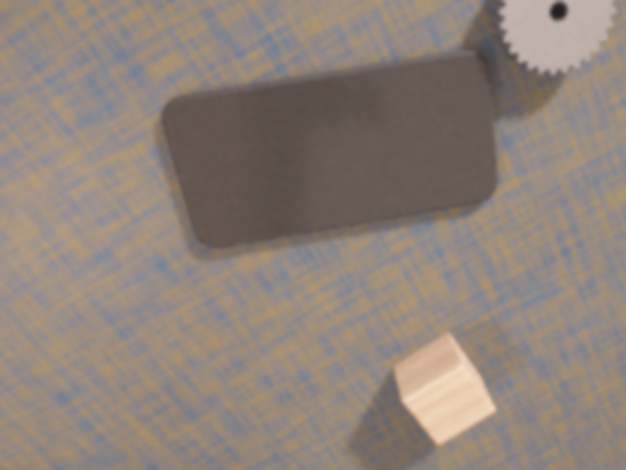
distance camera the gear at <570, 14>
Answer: Its depth is about 29.1 centimetres.
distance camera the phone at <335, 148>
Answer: Its depth is about 32.3 centimetres.
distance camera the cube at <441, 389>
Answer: Its depth is about 33.7 centimetres.
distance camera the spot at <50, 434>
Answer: Its depth is about 38.7 centimetres.
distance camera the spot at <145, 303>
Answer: Its depth is about 36.0 centimetres.
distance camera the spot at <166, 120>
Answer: Its depth is about 31.8 centimetres.
